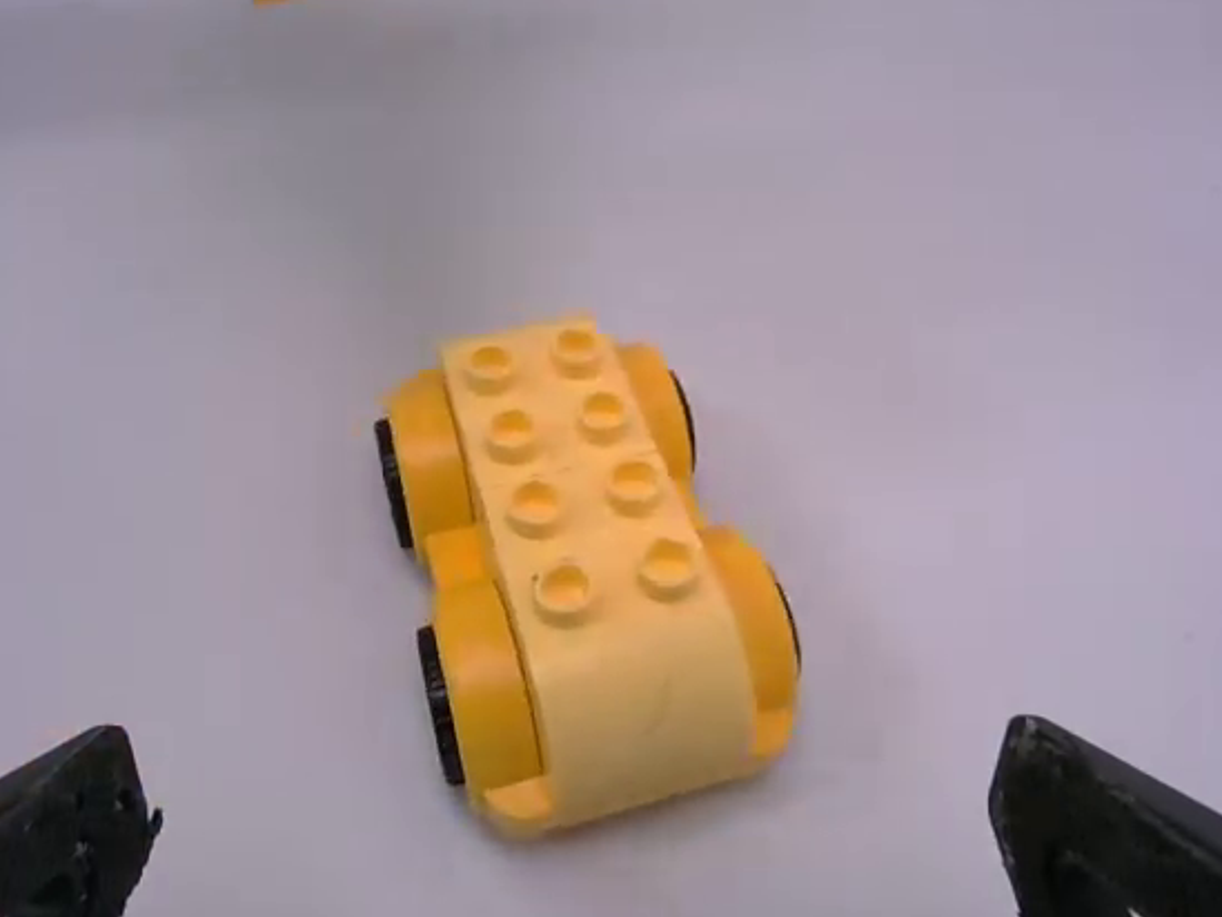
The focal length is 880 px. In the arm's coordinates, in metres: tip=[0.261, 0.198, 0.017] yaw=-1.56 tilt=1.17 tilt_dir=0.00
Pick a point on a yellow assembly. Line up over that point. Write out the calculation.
Yellow assembly: pixel (608, 646)
Spot straight below the gripper: (561, 906)
Gap right in the picture ≈ 0.006 m
Gap up in the picture ≈ 0.026 m
Picture right, in the arm's axes = (cos(yaw), sin(yaw)) = (cos(-1.56), sin(-1.56)) = (0.011, -1.000)
Picture up, in the arm's axes = (-sin(yaw), cos(yaw)) = (1.000, 0.011)
Move = gap right * picture right + gap up * picture up = 0.006 * (0.011, -1.000) + 0.026 * (1.000, 0.011) = (0.026, -0.006) m
Goal = tip + move = (0.261, 0.198) + (0.026, -0.006) = (0.287, 0.192) m
Length of the move = sqrt(0.026^2 + (-0.006)^2) = 0.027 m
Already lined up (within 0.02 m)? 0.027 >= 0.02, so no
